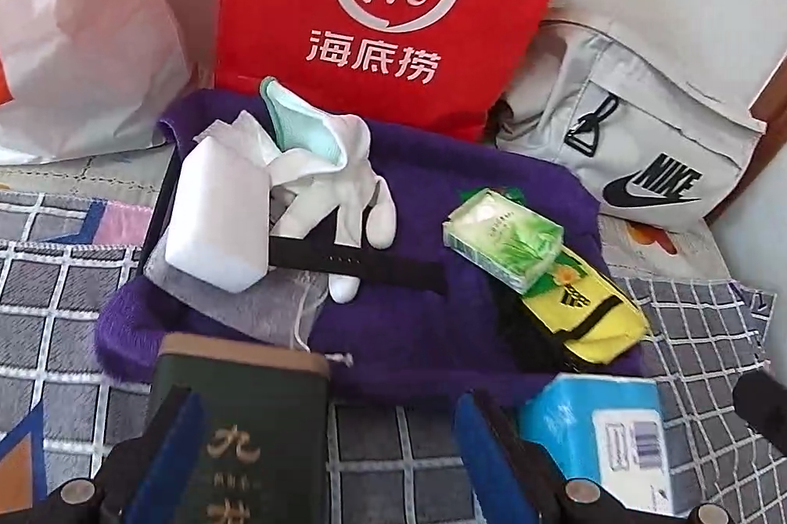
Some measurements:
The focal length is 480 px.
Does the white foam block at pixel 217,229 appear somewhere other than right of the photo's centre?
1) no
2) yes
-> 2
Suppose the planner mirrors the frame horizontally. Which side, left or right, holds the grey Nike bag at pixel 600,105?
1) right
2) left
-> 2
